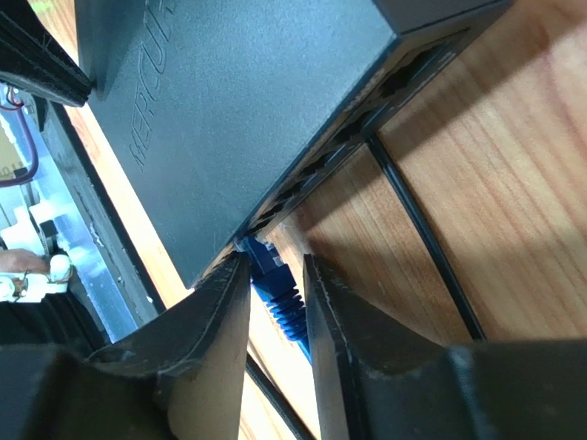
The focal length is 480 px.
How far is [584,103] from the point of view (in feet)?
0.22

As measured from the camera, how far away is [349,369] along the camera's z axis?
66 mm

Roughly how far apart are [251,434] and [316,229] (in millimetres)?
233

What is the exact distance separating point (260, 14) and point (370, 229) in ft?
0.21

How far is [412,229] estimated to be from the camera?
10.8 cm

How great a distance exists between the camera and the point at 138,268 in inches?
15.96

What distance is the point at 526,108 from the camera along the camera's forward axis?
0.245 ft

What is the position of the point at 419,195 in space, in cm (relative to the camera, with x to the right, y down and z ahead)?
(2.7, -0.5, 10.2)

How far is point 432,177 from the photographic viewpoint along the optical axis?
97 mm

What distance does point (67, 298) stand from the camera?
925 millimetres

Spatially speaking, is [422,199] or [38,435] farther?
[422,199]

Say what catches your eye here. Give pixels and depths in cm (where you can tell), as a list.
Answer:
- small blue connector plug (276, 299): 14.3 cm
- switch port (274, 210)

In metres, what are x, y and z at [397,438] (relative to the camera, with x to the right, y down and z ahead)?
(0.011, 0.022, 0.049)

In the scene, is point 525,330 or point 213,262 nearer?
point 525,330

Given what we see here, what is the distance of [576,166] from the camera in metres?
0.07

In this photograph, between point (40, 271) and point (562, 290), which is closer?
point (562, 290)

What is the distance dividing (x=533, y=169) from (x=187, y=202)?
9.7 centimetres

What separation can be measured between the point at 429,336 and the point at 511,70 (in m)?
0.07
